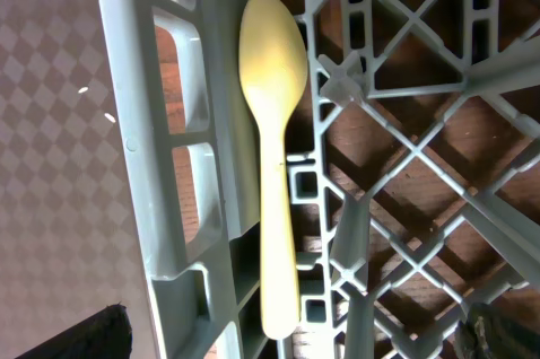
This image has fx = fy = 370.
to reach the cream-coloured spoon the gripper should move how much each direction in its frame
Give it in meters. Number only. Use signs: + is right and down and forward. (-0.008, -0.065, +0.087)
